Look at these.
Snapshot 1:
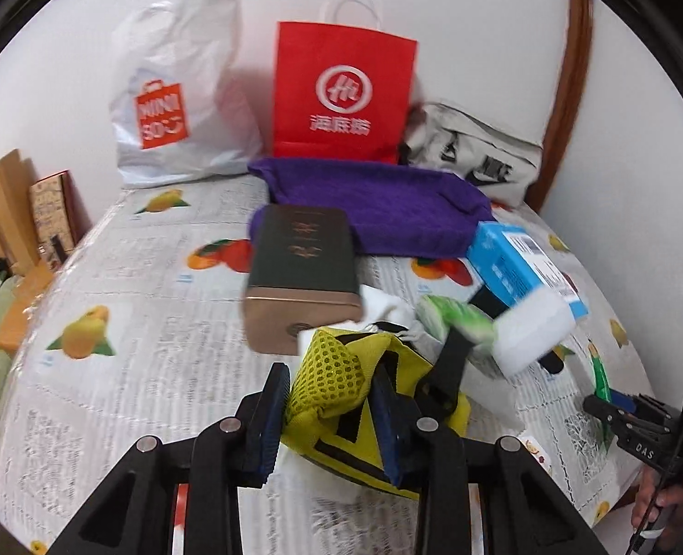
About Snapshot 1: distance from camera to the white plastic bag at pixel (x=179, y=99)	280 millimetres
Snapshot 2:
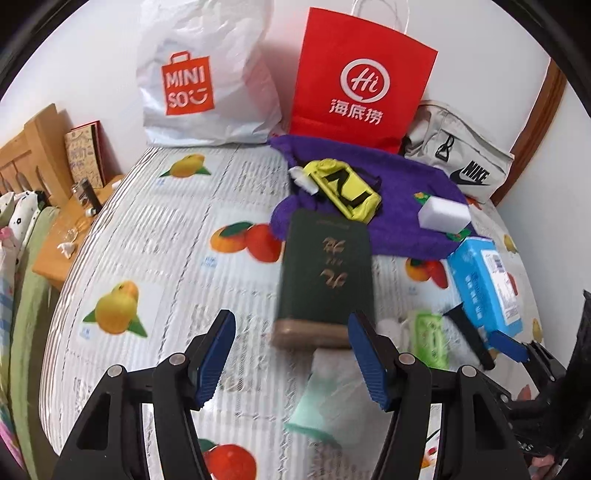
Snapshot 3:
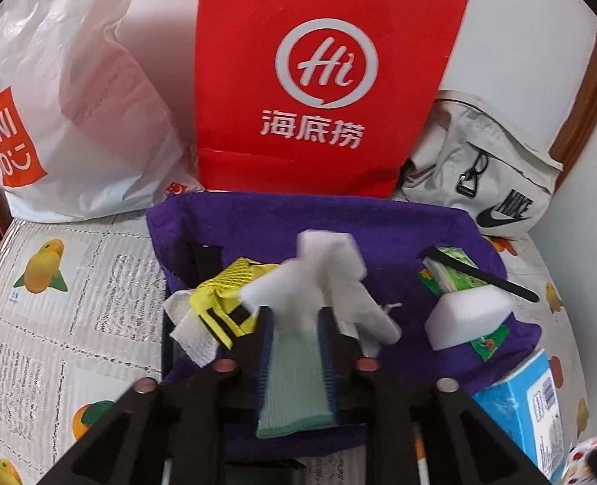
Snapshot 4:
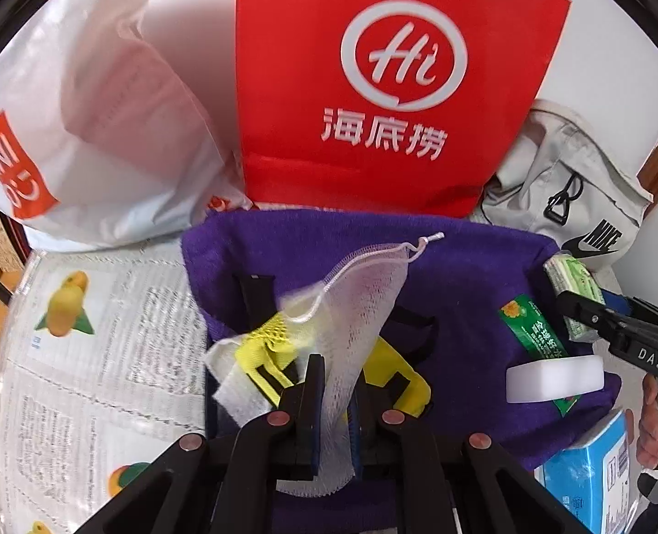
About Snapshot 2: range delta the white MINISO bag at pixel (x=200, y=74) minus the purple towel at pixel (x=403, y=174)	-175 millimetres
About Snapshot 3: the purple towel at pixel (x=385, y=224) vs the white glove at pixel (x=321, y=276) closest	The white glove
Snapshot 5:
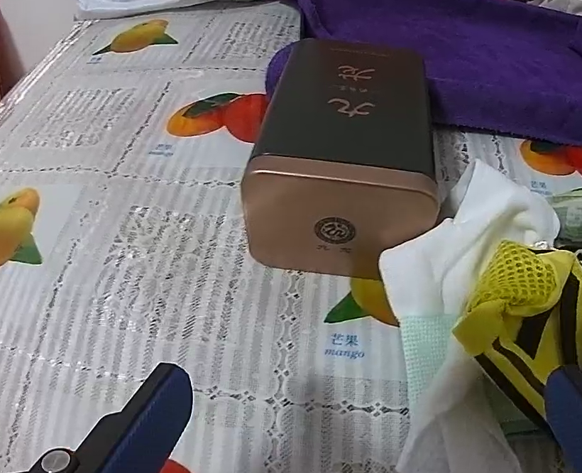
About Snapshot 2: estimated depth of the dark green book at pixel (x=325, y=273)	176 millimetres
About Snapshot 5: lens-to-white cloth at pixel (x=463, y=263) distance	164 millimetres
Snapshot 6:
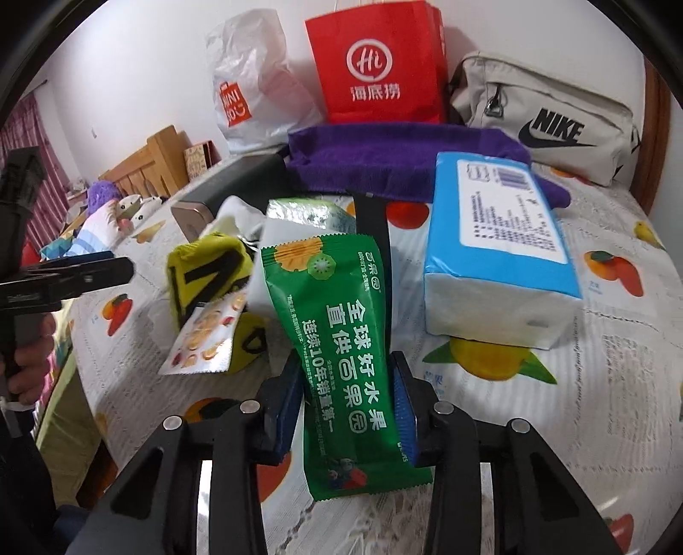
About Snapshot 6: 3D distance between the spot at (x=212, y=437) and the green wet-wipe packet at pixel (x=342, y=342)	62 millimetres
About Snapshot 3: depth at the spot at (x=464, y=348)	207 millimetres
